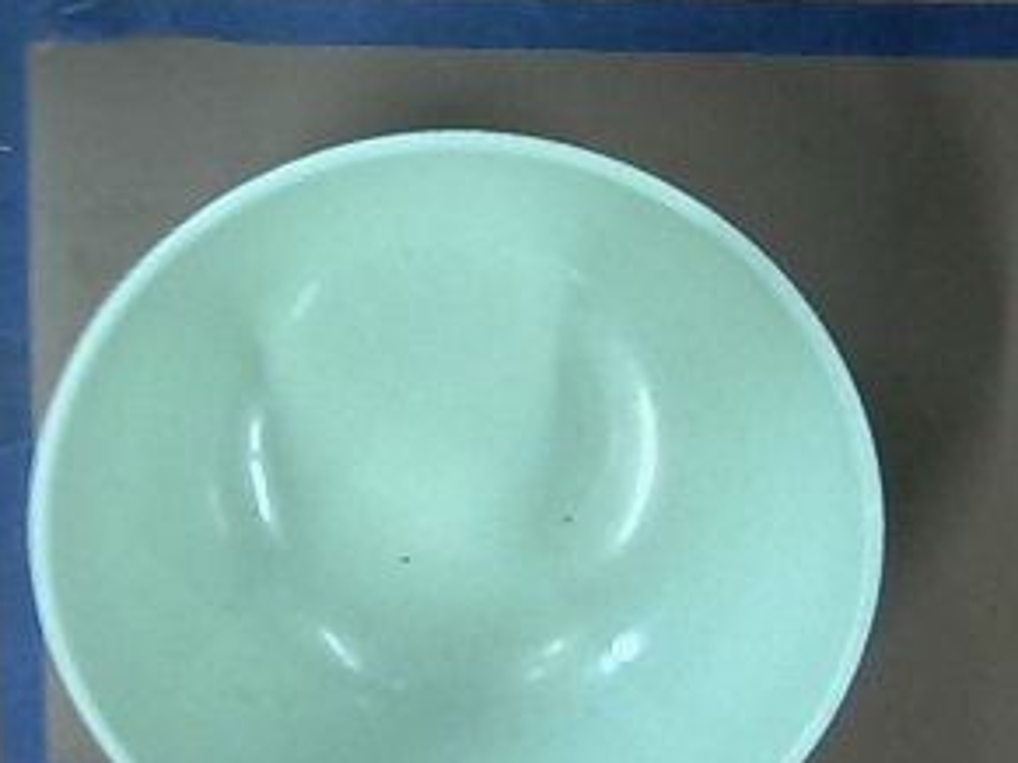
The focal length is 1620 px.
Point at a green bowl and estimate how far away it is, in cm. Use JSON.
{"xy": [460, 523], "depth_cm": 31.0}
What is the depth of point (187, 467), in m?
0.29
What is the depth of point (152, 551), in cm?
28.3
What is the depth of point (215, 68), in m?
0.30
